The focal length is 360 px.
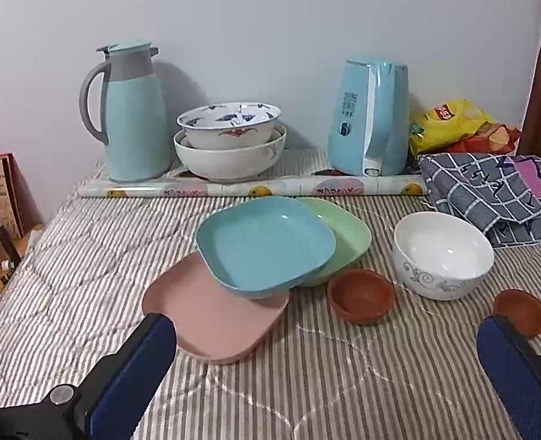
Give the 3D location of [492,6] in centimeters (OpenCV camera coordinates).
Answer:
(43.7, -44.5, 54.1)

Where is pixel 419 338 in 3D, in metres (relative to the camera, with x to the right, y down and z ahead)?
(0.153, 0.126, 0.340)

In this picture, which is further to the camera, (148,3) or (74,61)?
(74,61)

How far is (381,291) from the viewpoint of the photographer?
0.373m

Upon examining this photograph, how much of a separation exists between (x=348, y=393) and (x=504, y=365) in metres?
0.243

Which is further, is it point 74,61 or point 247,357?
point 74,61

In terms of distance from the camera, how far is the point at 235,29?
60.3cm

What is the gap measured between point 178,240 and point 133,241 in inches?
2.73

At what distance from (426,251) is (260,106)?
16.08 inches

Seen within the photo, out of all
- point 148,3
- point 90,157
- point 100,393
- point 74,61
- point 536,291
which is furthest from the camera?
point 90,157

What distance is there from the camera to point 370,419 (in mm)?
272

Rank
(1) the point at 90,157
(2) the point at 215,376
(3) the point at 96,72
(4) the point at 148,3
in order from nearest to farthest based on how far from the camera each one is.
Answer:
(2) the point at 215,376 < (3) the point at 96,72 < (4) the point at 148,3 < (1) the point at 90,157

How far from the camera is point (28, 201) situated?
804 mm

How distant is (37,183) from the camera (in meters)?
0.777

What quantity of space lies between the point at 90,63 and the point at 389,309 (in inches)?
27.71

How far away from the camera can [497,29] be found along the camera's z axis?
0.568m

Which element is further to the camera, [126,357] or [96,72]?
[96,72]

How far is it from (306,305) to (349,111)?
0.336 meters

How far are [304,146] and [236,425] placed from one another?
0.572m

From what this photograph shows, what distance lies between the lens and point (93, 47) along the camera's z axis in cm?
60.9

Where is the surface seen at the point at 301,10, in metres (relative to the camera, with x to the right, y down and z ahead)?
(0.045, -0.384, 0.581)

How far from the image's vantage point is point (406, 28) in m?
0.590

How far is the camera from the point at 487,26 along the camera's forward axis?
22.35 inches
